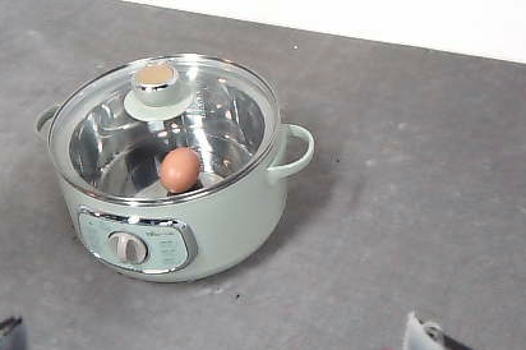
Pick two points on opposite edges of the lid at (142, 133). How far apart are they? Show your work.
Physical span ≈ 23.7 cm
Edges: (50, 149), (277, 111)
Apparent span = √((277 − 50)² + (149 − 111)²) = 230 px
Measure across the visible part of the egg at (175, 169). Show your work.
Physical span ≈ 4.4 cm
Edges: (160, 169), (199, 169)
Apparent span = 199 − 160 = 39 px
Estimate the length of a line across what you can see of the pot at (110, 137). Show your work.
Physical span ≈ 23.5 cm
Edges: (68, 208), (287, 124)
Apparent span = √((287 − 68)² + (208 − 124)²) = 235 px
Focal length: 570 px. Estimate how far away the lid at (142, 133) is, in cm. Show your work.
Distance from the camera = focal length × physical span ÷ apparent span = 570 × 23.7 ÷ 230 = 58.7 cm
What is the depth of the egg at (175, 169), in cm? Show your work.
Distance from the camera = focal length × physical span ÷ apparent span = 570 × 4.4 ÷ 39 = 64.3 cm
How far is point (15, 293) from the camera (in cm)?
63.0
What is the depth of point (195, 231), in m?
0.540
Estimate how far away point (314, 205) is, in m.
0.678
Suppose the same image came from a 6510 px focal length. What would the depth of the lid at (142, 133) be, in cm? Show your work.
Distance from the camera = focal length × physical span ÷ apparent span = 6510 × 23.7 ÷ 230 = 670.8 cm
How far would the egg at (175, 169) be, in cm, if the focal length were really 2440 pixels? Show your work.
Distance from the camera = focal length × physical span ÷ apparent span = 2440 × 4.4 ÷ 39 = 275.3 cm
